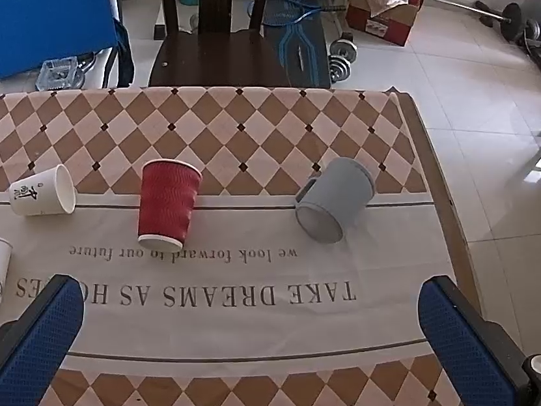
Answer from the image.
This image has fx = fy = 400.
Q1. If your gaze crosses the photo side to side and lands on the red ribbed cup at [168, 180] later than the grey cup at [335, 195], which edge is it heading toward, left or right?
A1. Left

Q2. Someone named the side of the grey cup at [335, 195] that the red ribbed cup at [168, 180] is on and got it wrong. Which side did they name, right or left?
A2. Right

